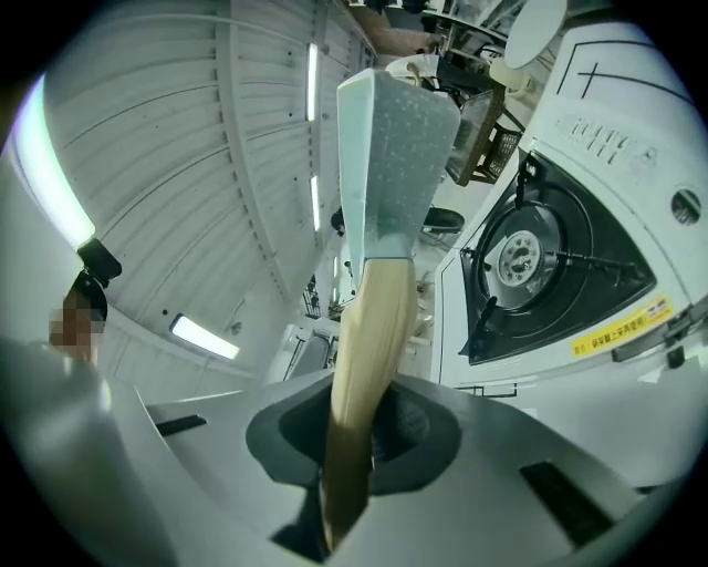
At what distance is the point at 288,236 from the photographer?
3560mm

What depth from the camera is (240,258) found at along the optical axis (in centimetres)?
234.1

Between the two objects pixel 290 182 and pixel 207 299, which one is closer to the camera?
pixel 207 299

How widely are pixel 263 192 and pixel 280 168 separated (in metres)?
0.60

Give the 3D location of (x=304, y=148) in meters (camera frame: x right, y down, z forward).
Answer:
(-1.109, -2.936, 2.938)

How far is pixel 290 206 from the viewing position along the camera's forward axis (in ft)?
10.77

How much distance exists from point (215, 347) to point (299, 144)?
12.632ft

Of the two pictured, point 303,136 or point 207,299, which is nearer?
point 207,299

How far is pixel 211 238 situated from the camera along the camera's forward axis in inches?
66.90

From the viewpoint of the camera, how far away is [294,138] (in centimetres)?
248.6

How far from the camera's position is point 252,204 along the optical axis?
204.8 centimetres

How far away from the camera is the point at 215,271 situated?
1.90m

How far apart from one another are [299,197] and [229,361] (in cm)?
364.6

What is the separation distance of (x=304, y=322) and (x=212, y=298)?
8.145 ft

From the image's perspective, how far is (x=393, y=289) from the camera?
2.75 inches

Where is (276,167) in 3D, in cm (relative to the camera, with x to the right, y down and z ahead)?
(-139.8, -203.5, 239.4)

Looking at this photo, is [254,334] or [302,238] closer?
[254,334]

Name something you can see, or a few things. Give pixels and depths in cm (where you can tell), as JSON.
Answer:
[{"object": "handle", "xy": [371, 343], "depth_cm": 6.8}, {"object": "pan", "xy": [392, 143]}, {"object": "bare burner", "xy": [520, 260]}]
